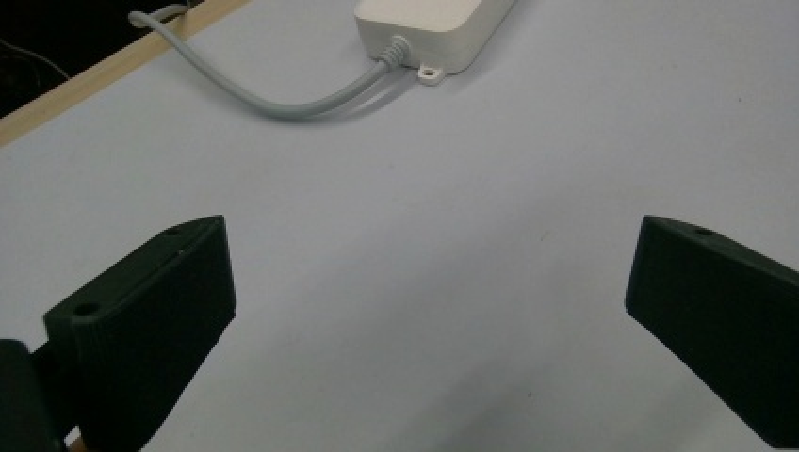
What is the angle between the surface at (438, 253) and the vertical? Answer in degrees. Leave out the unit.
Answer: 90
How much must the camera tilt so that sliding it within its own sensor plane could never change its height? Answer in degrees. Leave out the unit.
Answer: 34
